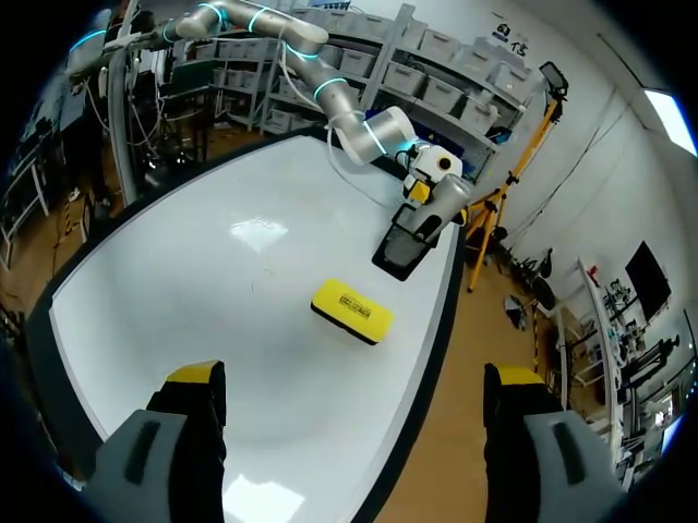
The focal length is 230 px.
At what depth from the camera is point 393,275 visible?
0.40 m

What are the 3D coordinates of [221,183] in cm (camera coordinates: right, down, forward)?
(-29.1, -18.2, 41.9)

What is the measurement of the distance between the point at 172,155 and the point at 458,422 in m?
2.92

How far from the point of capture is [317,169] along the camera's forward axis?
0.56 m

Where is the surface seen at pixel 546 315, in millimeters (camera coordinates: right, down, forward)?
(2151, 545, 1865)

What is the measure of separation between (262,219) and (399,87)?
172.1cm

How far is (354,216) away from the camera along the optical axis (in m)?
0.48

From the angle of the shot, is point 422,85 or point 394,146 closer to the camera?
point 394,146

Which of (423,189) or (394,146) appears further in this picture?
(394,146)

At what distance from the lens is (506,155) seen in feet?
5.34

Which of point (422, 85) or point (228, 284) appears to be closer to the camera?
point (228, 284)

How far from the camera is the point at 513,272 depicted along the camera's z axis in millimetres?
2117

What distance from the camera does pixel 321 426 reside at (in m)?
0.22

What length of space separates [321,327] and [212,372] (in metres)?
0.23

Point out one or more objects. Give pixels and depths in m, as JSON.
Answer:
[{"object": "eraser", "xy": [351, 311], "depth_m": 0.302}, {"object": "holder", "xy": [409, 245], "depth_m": 0.356}]

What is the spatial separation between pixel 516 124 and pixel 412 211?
183.9 cm

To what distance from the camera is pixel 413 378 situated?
0.29m

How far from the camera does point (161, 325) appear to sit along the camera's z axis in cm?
21.9
